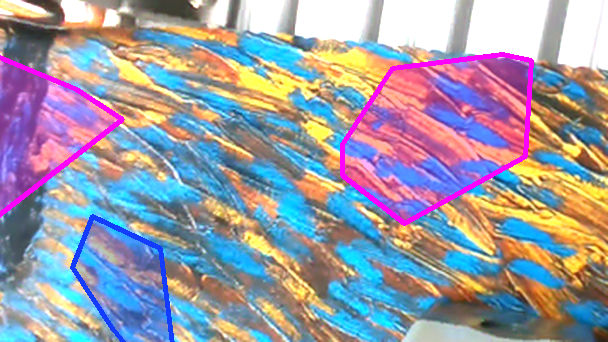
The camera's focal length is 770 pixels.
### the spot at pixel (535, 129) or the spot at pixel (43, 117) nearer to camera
spot at pixel (535, 129)

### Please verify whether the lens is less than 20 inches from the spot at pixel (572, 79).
yep

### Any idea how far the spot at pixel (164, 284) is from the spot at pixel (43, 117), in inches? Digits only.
4.1

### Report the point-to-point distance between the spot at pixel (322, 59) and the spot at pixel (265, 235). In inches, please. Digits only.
3.4

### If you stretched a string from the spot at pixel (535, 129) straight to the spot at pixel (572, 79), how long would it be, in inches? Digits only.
1.0

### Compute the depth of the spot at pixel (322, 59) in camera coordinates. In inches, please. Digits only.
14.0

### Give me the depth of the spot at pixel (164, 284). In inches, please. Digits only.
15.1

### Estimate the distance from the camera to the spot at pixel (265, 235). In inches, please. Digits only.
14.4

